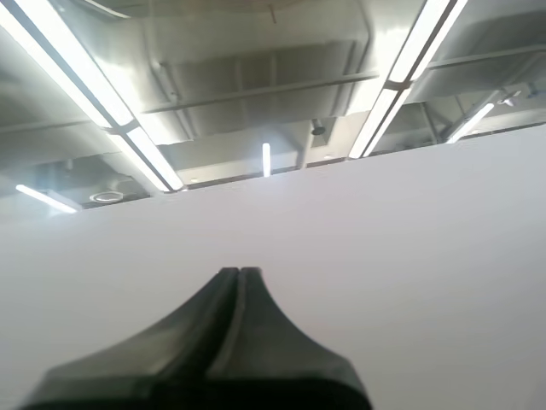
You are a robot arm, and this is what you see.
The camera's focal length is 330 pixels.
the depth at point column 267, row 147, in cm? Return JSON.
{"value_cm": 313.5}
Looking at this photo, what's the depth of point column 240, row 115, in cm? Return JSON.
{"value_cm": 234.2}
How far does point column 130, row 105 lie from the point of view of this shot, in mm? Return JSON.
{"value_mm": 2067}
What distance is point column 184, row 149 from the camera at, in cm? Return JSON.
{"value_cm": 334.3}
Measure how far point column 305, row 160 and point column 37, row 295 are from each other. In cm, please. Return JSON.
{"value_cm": 335.3}
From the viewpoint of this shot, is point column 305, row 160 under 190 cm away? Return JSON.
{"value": false}
